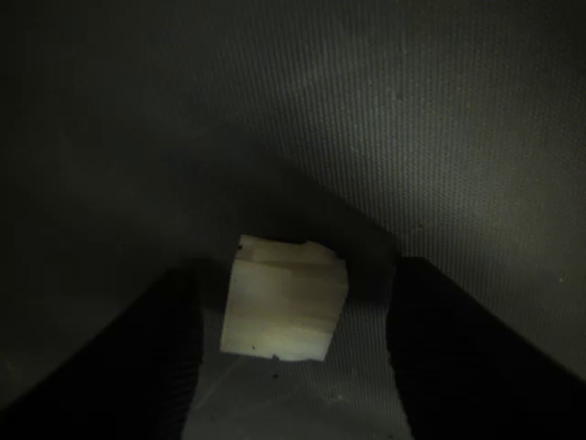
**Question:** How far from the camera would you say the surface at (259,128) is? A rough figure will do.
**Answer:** Depth: 10cm.

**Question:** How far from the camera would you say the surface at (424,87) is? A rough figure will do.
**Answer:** Depth: 10cm.

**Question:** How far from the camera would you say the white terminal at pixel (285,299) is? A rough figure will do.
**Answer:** Depth: 11cm.

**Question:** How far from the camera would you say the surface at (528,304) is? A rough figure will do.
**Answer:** Depth: 12cm.

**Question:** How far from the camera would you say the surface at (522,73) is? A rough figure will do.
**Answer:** Depth: 10cm.

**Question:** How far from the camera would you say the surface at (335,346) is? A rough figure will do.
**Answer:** Depth: 12cm.

